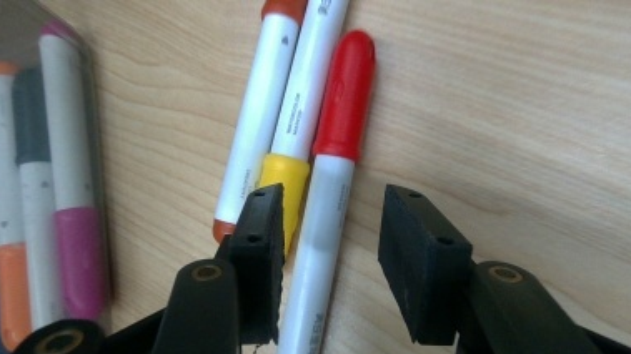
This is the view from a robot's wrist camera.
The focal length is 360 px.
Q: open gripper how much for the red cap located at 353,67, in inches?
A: roughly 0.6 inches
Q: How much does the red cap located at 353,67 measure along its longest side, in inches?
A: roughly 1.8 inches
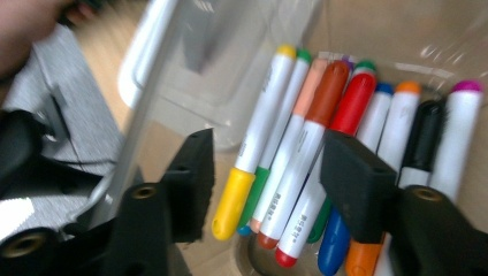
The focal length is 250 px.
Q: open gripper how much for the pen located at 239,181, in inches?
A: roughly 0.6 inches
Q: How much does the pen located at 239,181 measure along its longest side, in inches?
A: roughly 5.9 inches
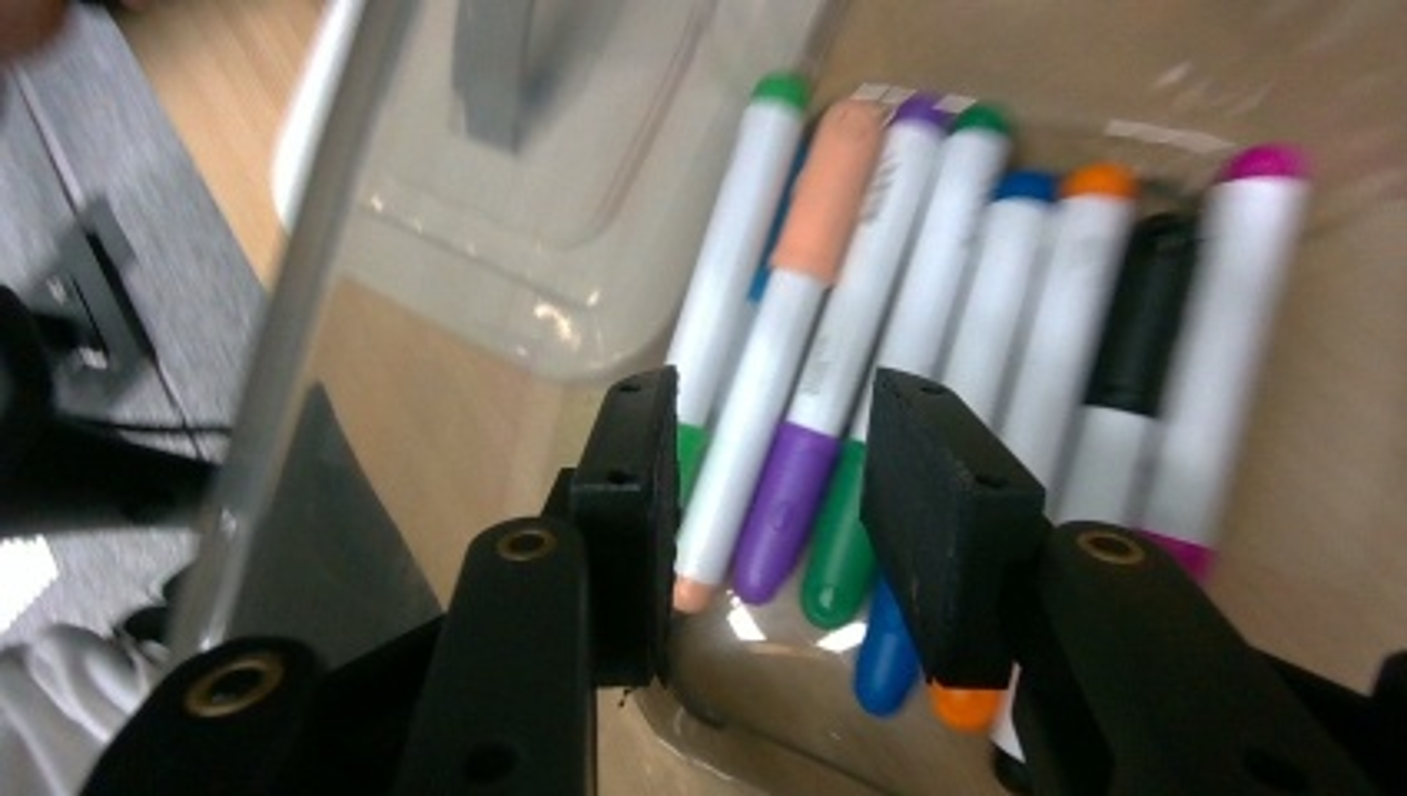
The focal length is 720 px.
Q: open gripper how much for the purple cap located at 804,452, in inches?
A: roughly 0.6 inches
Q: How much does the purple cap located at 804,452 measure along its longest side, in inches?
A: roughly 1.8 inches
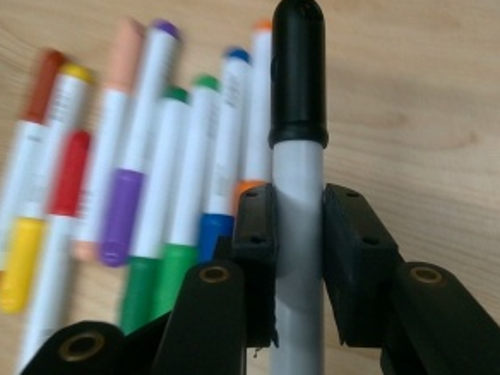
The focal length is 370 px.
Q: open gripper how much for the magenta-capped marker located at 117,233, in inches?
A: roughly 0.5 inches
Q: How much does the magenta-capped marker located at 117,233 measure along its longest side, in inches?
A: roughly 1.9 inches
